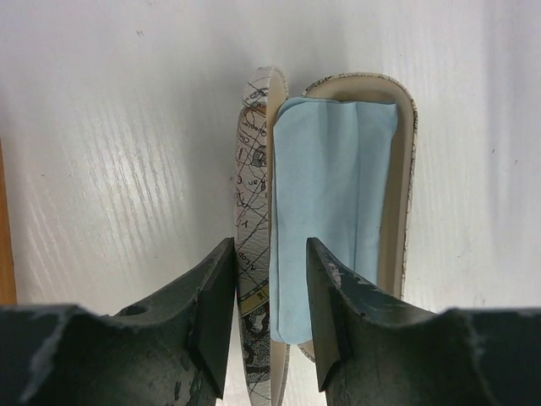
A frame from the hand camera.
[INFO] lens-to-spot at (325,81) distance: 15.9 cm.
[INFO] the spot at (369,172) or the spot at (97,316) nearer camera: The spot at (97,316).
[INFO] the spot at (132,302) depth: 17.8 cm.
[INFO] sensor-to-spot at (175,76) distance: 15.9 cm.
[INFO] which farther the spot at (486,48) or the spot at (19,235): The spot at (486,48).
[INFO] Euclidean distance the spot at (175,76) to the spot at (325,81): 7.3 cm.
